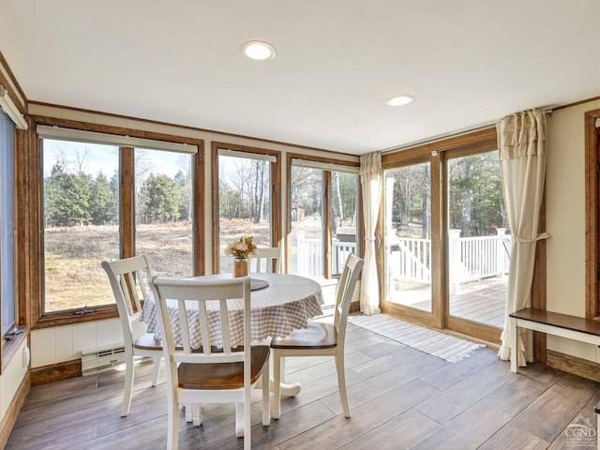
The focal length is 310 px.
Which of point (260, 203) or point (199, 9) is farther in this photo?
point (260, 203)

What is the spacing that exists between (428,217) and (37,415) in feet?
13.4

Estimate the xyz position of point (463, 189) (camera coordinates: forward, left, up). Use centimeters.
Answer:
(353, -188, 40)

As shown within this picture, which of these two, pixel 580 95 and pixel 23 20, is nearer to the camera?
pixel 23 20

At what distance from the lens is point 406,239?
4.18 m

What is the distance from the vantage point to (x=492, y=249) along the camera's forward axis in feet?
10.8

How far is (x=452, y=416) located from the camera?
2.05 metres

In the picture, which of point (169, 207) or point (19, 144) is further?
point (169, 207)

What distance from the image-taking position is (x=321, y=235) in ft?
14.3

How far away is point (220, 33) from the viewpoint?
1.62 metres

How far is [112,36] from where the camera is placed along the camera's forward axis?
64.8 inches

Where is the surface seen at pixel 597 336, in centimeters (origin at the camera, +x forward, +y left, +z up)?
(222, -215, -80)

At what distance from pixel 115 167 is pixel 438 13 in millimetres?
2869

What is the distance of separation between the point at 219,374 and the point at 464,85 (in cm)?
253

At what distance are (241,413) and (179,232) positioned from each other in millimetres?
1972

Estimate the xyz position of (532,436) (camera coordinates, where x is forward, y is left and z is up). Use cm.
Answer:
(186, -140, -128)

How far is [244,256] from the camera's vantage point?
236cm

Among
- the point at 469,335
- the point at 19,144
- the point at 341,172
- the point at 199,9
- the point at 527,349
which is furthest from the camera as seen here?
the point at 341,172

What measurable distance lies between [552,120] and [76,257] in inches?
175

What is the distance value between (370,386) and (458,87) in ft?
7.89

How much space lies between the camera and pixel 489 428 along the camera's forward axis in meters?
1.92

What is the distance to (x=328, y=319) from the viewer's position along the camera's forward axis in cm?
418

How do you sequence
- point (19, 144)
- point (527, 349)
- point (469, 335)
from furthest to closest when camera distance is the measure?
point (469, 335) → point (527, 349) → point (19, 144)
